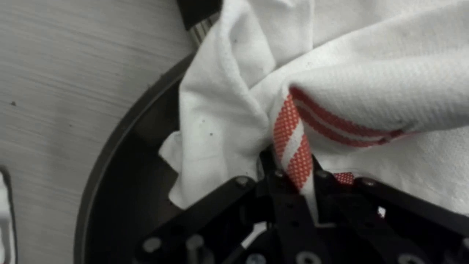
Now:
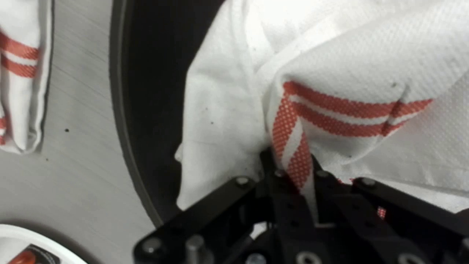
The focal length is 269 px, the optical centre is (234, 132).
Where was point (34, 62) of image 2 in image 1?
out of view
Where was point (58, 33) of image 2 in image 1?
[21, 244]
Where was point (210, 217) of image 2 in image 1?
on the gripper
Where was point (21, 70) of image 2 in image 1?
out of view
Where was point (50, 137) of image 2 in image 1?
out of view
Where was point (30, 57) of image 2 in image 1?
out of view
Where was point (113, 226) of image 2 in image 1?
out of view
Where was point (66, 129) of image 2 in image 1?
out of view
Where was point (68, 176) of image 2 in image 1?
out of view
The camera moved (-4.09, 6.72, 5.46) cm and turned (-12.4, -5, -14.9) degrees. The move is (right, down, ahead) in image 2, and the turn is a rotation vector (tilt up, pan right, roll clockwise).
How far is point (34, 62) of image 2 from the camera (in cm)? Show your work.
Match in image 1: out of view, so can't triangulate
Depth by eye ≈ 19.2 cm
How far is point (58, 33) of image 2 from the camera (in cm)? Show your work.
Match in image 1: (21, 244)
Lens distortion: small
With the camera's turn undone = (21, 244) rotated by (12.4, 5, 14.9) degrees = (52, 128)
Shift in y = 128 − 33 = 95 px
Pixels from centre = 128 − 132 = -4 px
Depth = (focal length × move down − pixels from centre × move ahead) / shift = (269 × 6.72 − (-4) × 5.46) / 95 = (1807.68 − (-21.84)) / 95 = 1829.52 / 95 = 19.3 cm
